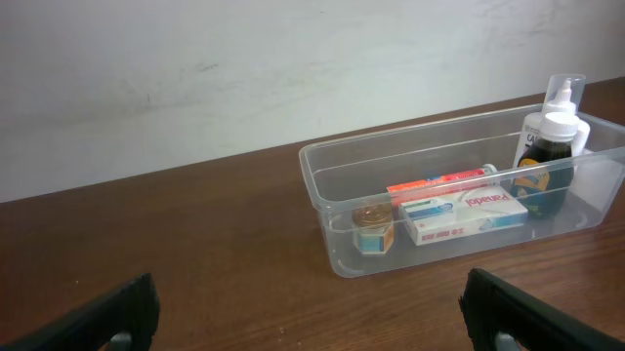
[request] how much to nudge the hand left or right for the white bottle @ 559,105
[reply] 256 mm right
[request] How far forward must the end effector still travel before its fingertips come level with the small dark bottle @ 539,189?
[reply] 193 mm
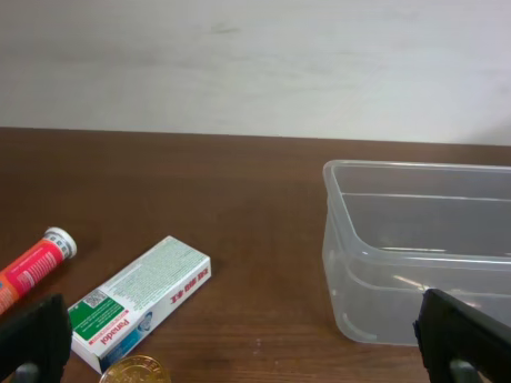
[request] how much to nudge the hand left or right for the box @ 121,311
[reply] 94 mm left
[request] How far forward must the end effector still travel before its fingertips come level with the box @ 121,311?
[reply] 128 mm
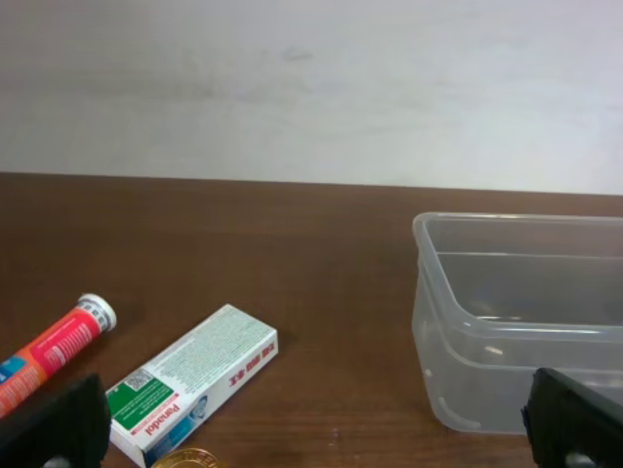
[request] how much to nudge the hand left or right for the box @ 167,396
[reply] 95 mm left
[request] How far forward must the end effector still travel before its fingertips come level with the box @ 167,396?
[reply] 127 mm
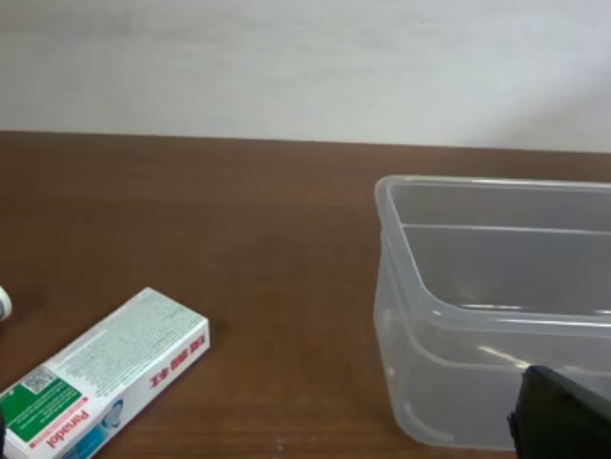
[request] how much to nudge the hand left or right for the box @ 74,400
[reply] 95 mm left
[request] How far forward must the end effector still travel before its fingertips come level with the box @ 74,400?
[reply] 127 mm
